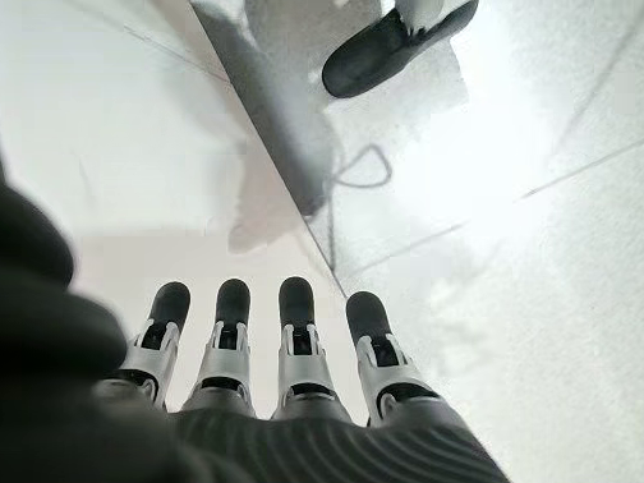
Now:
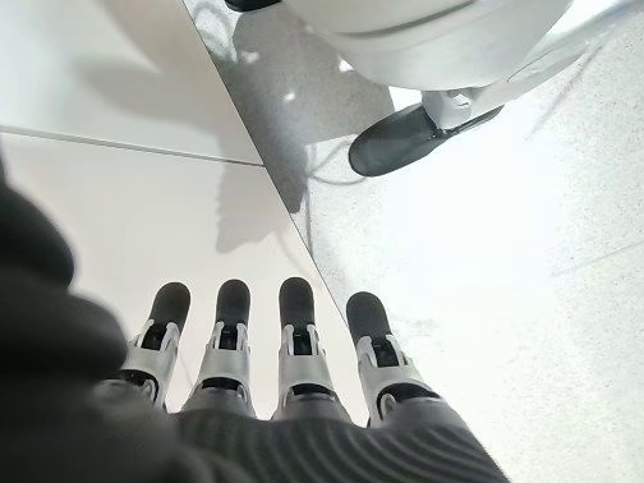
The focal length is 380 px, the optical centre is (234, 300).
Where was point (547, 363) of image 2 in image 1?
[534, 286]
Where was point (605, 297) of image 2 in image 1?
[592, 210]
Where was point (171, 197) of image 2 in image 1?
[106, 66]
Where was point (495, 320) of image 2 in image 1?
[478, 243]
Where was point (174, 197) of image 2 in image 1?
[109, 67]
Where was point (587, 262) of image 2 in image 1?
[572, 174]
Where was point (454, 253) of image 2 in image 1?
[433, 174]
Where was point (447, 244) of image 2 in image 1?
[426, 165]
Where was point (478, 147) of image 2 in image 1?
[454, 57]
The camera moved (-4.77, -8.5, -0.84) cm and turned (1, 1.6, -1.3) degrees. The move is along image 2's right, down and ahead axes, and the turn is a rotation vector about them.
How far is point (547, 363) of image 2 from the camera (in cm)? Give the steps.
Same point in image 1: (534, 286)
Lens distortion: small
Corrected for the turn = (534, 286) rotated by (-1, -1.6, 1.3) degrees = (517, 299)
Parallax in y = 299 − 363 = -64 px
Pixels from centre = 299 − 300 = -1 px
Depth = (focal length × move down − pixels from centre × move ahead) / parallax = (380 × (-8.5) − (-1) × (-0.84)) / (-64) = (-3230 − 0.84) / (-64) = -3230.84 / (-64) = 50.5 cm
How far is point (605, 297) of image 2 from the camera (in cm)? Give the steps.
Same point in image 1: (592, 210)
Lens distortion: small
Corrected for the turn = (592, 210) rotated by (-1, -1.6, 1.3) degrees = (573, 227)
Parallax in y = 227 − 297 = -70 px
Pixels from centre = 227 − 300 = -73 px
Depth = (focal length × move down − pixels from centre × move ahead) / parallax = (380 × (-8.5) − (-73) × (-0.84)) / (-70) = (-3230 − 61.32) / (-70) = -3291.32 / (-70) = 47.0 cm
